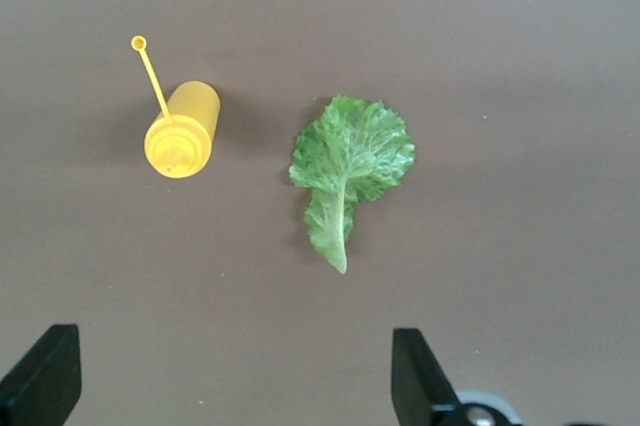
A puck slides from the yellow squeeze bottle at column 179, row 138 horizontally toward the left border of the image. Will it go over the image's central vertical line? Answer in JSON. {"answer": "no"}
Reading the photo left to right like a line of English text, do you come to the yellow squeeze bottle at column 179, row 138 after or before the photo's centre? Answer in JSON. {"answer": "before"}
